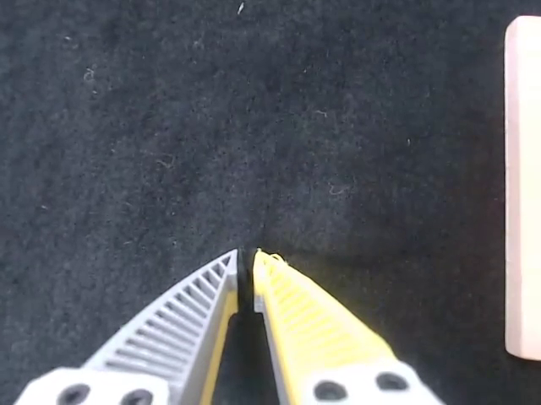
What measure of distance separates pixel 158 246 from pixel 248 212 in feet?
0.11

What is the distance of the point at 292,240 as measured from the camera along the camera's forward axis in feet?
0.45

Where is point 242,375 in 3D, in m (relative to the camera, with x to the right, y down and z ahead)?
(-0.006, 0.060, 0.129)

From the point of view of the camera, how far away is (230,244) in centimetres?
13.7

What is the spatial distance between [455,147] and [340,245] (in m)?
0.06

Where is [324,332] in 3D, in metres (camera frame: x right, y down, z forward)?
(0.014, 0.031, 0.089)

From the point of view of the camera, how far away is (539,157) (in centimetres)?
13.3

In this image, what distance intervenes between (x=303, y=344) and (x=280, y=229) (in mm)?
56

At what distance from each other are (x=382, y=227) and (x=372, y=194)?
0.040ft

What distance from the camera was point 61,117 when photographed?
0.471 feet

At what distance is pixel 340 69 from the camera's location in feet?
0.47

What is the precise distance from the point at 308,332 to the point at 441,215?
0.08 meters

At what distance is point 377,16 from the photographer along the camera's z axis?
146 mm

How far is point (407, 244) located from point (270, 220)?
0.05 meters

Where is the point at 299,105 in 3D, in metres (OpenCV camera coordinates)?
(0.014, -0.034, 0.142)

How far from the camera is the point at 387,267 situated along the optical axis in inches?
5.33

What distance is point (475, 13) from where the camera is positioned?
0.15 metres

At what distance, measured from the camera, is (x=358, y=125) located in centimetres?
14.1
